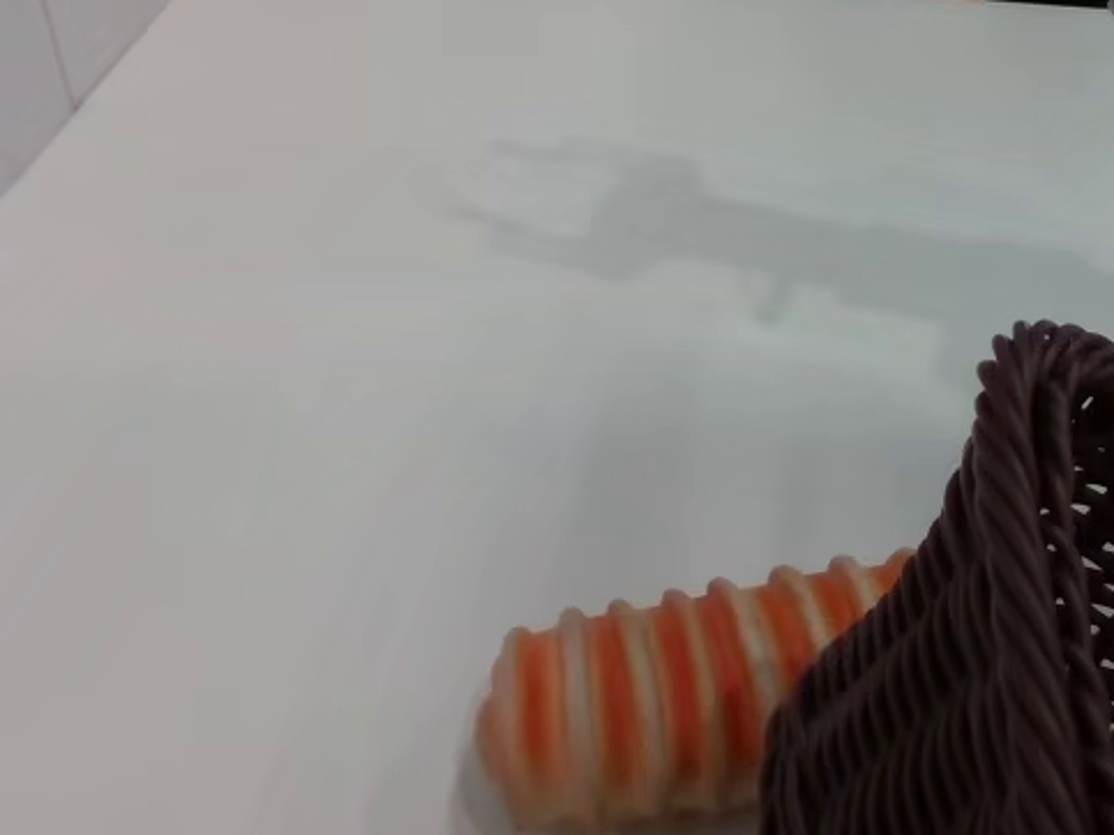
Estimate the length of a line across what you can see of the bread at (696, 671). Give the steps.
Actual size: about 6.7 cm
Edges: (681, 592), (725, 811)
Apparent size = sqrt((725 - 681)^2 + (811 - 592)^2) = 223 px
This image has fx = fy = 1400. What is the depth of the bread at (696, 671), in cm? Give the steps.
Distance = focal length * actual size / apparent size = 1400 * 6.7 / 223 = 42.1 cm
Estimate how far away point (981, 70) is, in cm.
79.4
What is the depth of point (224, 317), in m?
0.59
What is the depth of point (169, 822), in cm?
41.3
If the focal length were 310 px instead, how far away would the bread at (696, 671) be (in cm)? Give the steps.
Distance = focal length * actual size / apparent size = 310 * 6.7 / 223 = 9.3 cm
